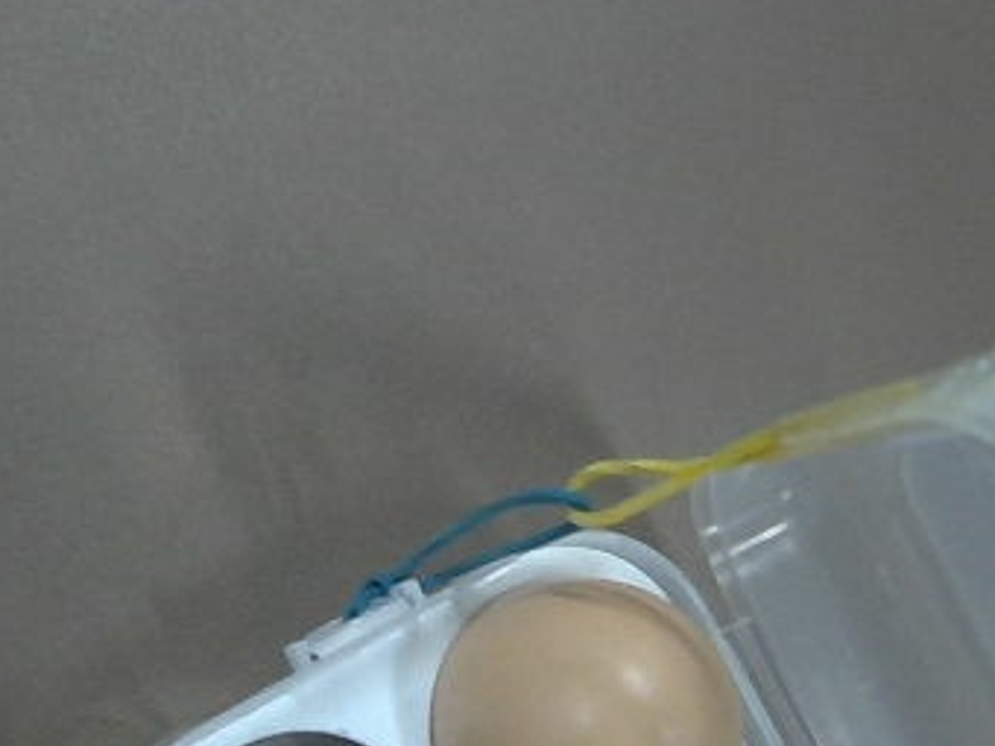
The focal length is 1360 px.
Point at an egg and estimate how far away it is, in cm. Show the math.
Position in the image: (583, 718)
Opposite edges: (431, 729), (741, 729)
Span in the image = 741 - 431 = 310 px
Real span ~ 4.4 cm
Distance from the camera = focal length * real span / span in the image = 1360 * 4.4 / 310 = 19.3 cm
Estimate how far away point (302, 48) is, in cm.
24.4
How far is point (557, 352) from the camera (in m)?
0.25
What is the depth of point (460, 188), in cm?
24.8
